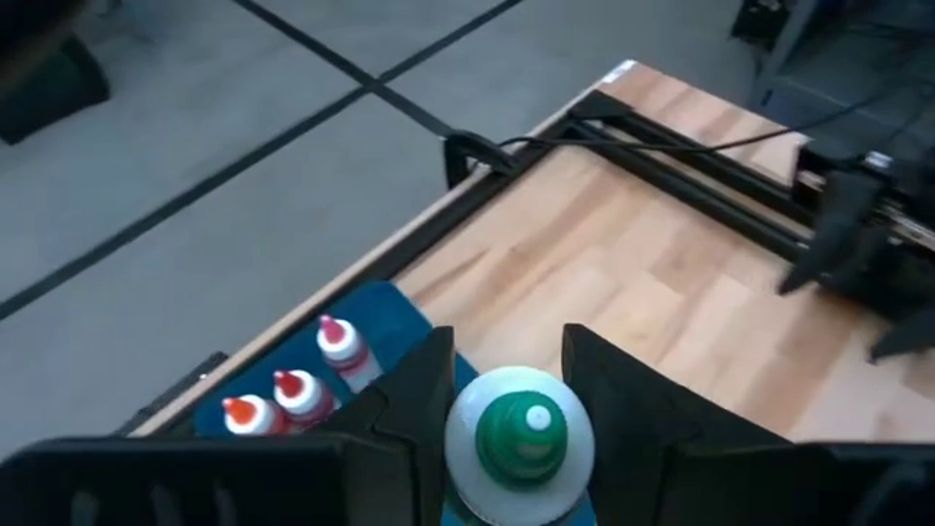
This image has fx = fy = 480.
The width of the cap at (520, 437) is 15 millimetres.
